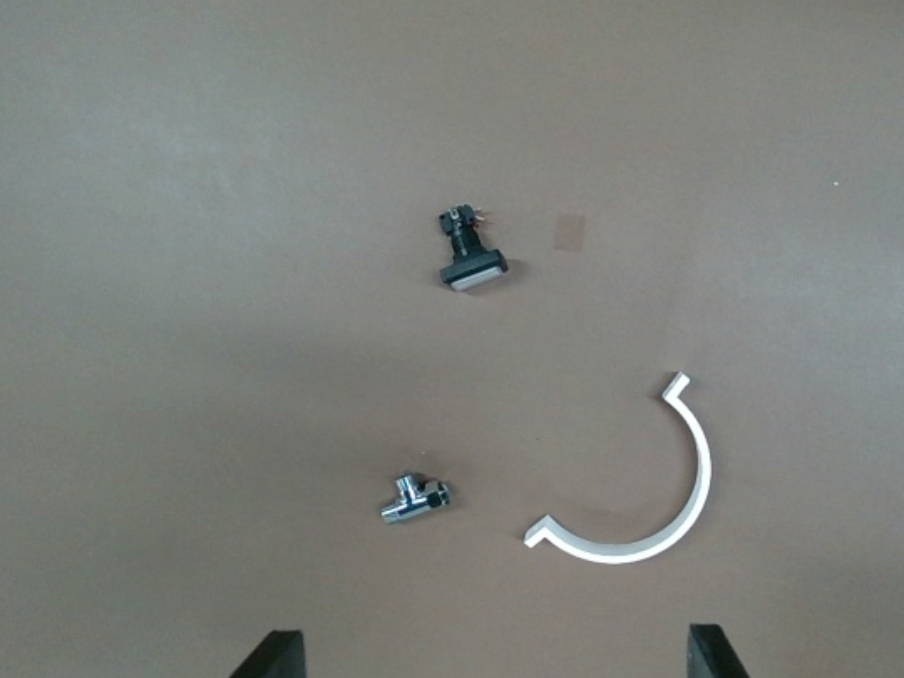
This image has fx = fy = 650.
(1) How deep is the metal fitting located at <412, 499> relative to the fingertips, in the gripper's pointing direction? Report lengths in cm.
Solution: about 38.0 cm
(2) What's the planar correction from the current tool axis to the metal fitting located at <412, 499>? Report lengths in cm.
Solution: 9.9 cm left, then 5.8 cm down
